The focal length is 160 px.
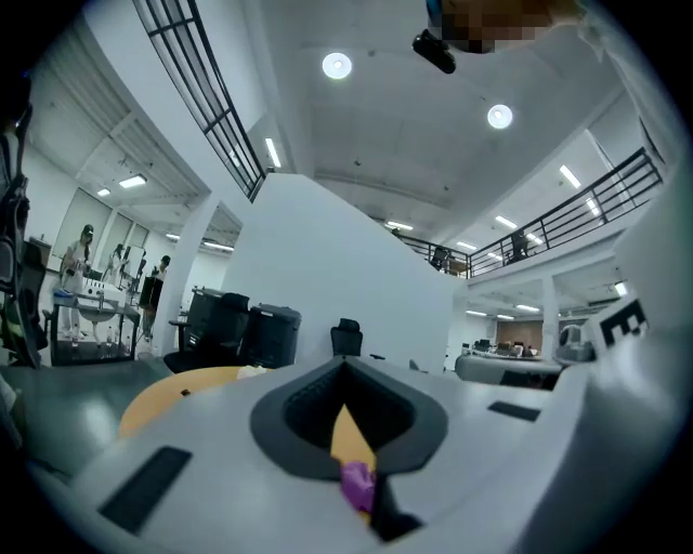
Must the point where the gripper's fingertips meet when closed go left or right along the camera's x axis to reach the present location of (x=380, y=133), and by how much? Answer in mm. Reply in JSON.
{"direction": "right", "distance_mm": 1039}

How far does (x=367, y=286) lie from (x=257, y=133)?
531.3 centimetres

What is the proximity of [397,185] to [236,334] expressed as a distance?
249.47 inches

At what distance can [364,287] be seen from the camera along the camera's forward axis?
2.462m

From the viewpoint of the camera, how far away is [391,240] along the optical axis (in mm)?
2658

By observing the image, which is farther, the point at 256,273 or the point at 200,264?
the point at 200,264

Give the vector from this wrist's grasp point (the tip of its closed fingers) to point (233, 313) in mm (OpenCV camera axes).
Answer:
(-1160, 345, 1377)

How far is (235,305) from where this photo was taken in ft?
4.894

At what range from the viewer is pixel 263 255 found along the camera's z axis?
2507 mm

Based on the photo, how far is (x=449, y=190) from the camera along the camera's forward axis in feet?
15.668

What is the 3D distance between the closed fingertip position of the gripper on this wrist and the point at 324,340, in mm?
2347

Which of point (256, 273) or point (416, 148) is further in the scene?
point (416, 148)

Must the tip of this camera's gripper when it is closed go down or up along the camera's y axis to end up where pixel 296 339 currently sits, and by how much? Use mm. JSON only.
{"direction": "down", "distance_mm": 692}

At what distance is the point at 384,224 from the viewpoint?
7090 millimetres

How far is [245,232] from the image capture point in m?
2.605

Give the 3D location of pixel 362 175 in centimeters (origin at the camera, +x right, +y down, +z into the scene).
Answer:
(65.9, -362.2, 538.1)

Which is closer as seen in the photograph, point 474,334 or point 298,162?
point 298,162

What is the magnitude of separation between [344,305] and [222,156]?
10.031 ft

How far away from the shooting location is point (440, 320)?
240.3cm

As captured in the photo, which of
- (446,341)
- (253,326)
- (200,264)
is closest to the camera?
(253,326)

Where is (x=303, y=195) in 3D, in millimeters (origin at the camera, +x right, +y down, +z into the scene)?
(-740, -1470, 2776)

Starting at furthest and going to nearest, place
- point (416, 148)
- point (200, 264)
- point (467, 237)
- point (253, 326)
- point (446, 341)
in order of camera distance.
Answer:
1. point (467, 237)
2. point (200, 264)
3. point (416, 148)
4. point (446, 341)
5. point (253, 326)

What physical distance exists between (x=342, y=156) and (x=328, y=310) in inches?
202.79

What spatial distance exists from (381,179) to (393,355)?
5634mm

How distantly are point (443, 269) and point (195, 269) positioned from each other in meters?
8.236

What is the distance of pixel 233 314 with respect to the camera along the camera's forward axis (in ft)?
4.874

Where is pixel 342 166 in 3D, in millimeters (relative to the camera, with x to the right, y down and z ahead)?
(-48, -3885, 5167)
